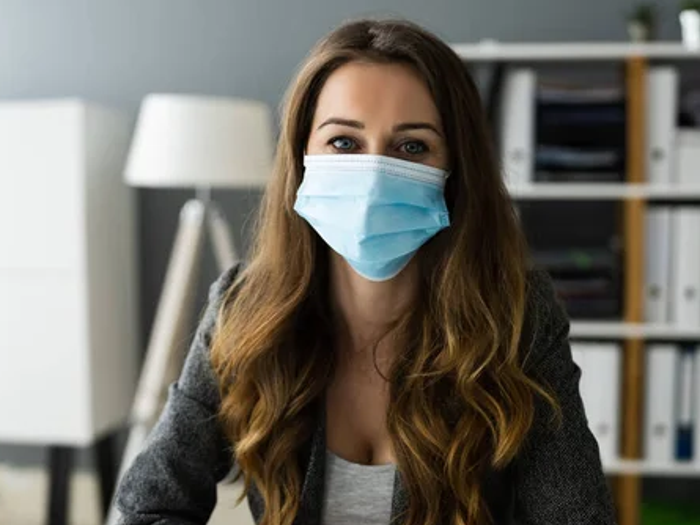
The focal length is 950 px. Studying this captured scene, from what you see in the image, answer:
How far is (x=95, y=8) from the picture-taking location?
122 inches

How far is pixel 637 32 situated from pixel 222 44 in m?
1.27

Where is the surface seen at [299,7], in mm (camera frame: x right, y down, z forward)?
(-158, -802, 2986)

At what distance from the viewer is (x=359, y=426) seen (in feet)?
4.40

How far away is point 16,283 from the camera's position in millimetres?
2730

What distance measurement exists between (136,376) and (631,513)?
5.16ft

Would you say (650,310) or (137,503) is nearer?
(137,503)

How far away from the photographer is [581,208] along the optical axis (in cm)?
283

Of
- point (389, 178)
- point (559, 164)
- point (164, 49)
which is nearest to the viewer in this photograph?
point (389, 178)

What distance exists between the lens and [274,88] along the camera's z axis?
301 centimetres

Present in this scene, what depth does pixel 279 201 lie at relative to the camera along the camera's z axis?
4.37 feet

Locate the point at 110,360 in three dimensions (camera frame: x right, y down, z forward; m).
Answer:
(-0.72, 0.30, 2.88)

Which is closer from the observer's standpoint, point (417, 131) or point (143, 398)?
point (417, 131)

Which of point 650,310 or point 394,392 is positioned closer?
point 394,392

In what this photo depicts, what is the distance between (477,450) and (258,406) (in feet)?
0.98

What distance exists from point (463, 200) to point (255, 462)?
0.45m

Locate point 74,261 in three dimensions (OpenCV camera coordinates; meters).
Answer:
(-0.78, 0.00, 2.70)

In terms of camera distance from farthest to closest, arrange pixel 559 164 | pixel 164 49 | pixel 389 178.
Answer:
1. pixel 164 49
2. pixel 559 164
3. pixel 389 178

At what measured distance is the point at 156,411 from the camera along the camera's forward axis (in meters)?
2.60

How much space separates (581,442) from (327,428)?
0.35 meters

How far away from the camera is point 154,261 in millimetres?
3146

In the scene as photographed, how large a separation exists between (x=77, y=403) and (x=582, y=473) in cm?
188

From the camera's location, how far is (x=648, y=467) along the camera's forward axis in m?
2.52
